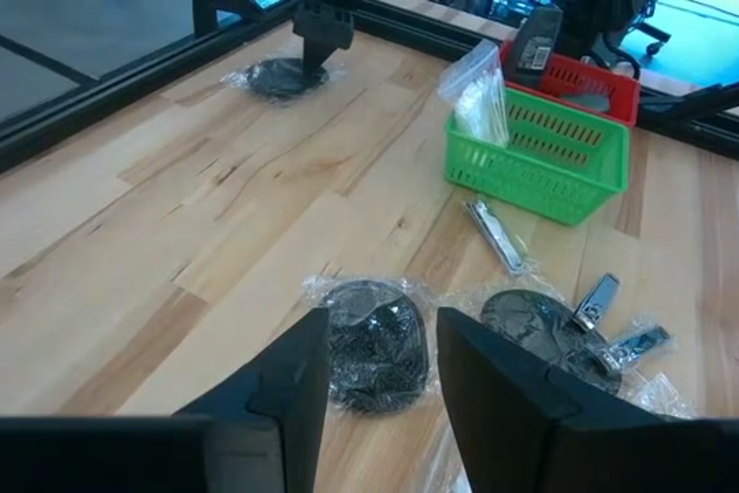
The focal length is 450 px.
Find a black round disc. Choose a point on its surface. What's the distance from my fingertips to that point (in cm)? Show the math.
Where the fingertips would meet: pixel (390, 328), depth: about 11.0 cm
Black round disc: pixel (278, 80), depth: about 50.2 cm
Forward = object depth - fingertip depth = 50.2 - 11.0 = 39.2 cm
Right of the fingertips: about -9.0 cm
Down from the fingertips: about -21.3 cm
Total distance = sqrt(forward^2 + right^2 + down^2) = sqrt(39.2^2 + (-9.0)^2 + (-21.3)^2) = 45.5 cm
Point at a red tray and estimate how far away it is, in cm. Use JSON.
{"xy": [572, 77], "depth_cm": 48.9}
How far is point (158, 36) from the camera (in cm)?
229.5
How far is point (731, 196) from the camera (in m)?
0.454
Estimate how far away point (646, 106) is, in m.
0.523
